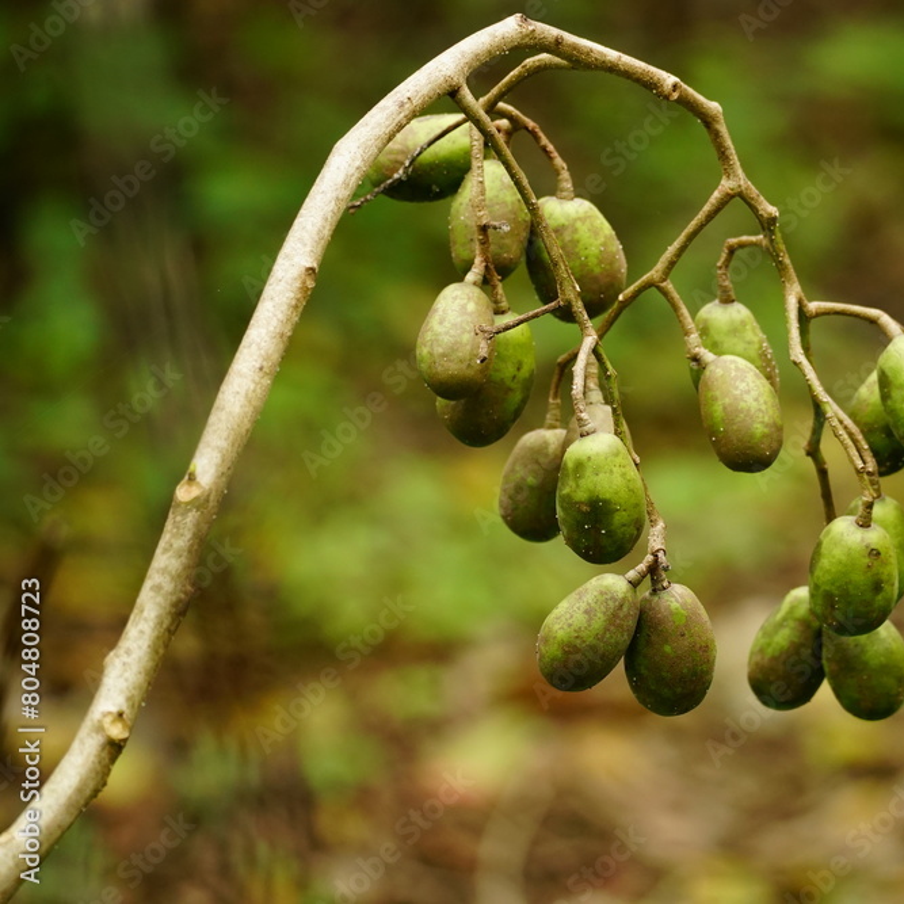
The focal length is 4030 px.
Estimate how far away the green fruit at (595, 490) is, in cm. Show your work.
Edges: (601, 431), (601, 565)
Actual size ≈ 4.9 cm
Size in the image = 565 − 431 = 134 px
Distance = focal length × actual size / size in the image = 4030 × 4.9 / 134 = 147.4 cm
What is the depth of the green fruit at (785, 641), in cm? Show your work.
Edges: (790, 591), (798, 707)
Actual size ≈ 4.5 cm
Size in the image = √((798 − 790)² + (707 − 591)²) = 116 px
Distance = focal length × actual size / size in the image = 4030 × 4.5 / 116 = 156.3 cm
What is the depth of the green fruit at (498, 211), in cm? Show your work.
Edges: (499, 161), (499, 276)
Actual size ≈ 4.3 cm
Size in the image = 276 − 161 = 115 px
Distance = focal length × actual size / size in the image = 4030 × 4.3 / 115 = 150.7 cm
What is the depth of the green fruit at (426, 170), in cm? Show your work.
Edges: (369, 168), (470, 167)
Actual size ≈ 3.9 cm
Size in the image = √((470 − 369)² + (168 − 167)²) = 101 px
Distance = focal length × actual size / size in the image = 4030 × 3.9 / 101 = 155.6 cm
